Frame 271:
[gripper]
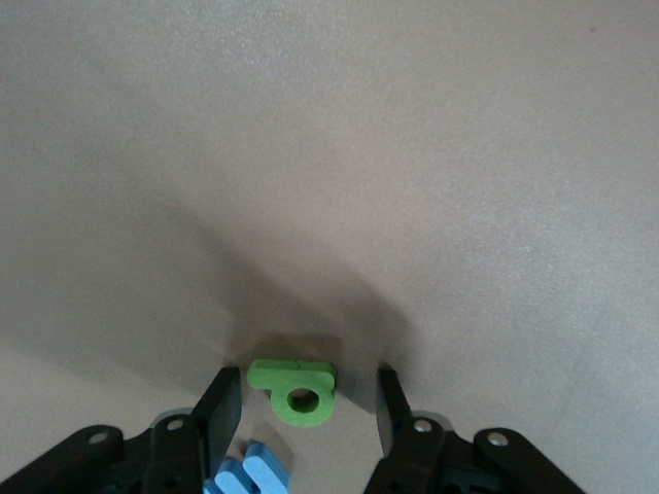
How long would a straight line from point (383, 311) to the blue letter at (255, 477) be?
8.3 cm
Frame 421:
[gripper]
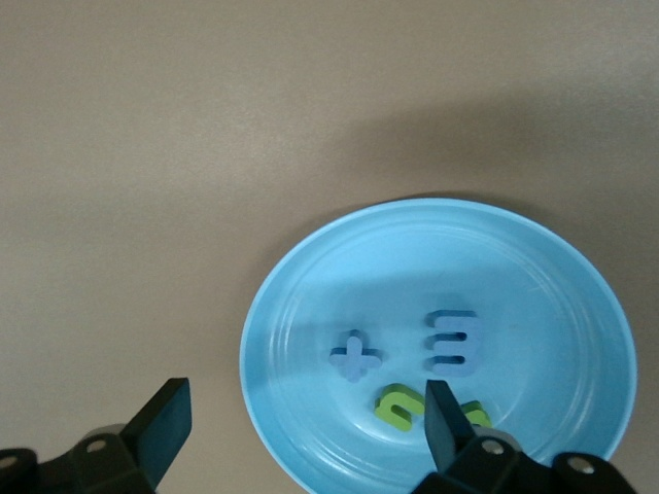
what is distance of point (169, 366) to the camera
26.0 cm
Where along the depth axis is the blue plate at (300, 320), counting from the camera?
22.9 cm
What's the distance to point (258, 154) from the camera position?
21.5 cm
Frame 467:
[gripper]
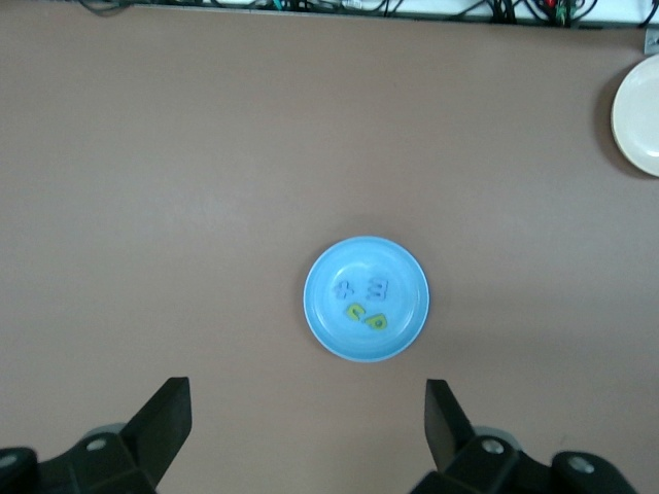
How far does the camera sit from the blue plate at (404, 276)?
65.3 cm
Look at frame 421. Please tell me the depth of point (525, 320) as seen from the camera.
21.2 cm
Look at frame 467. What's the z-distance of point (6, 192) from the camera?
65.4 cm
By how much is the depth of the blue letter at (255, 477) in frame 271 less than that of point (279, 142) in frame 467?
50.2 cm
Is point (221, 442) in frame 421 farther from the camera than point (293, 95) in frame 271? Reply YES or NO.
YES
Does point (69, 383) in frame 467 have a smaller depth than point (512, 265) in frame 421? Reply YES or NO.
NO
